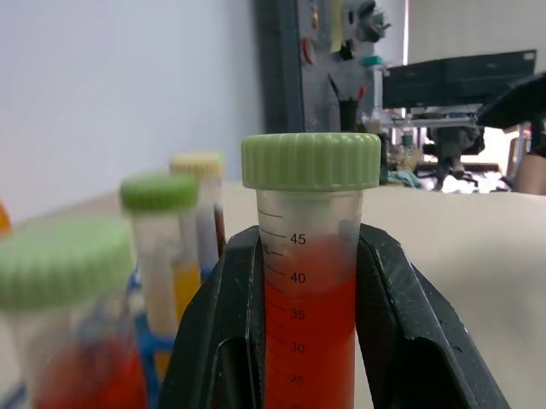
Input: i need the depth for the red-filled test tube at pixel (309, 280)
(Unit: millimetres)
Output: 78
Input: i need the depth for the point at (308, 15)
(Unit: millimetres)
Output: 1096
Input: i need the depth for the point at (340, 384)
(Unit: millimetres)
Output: 86
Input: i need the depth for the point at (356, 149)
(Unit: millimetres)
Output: 72
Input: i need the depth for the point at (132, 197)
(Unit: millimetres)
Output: 143
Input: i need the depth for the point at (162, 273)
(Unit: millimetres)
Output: 156
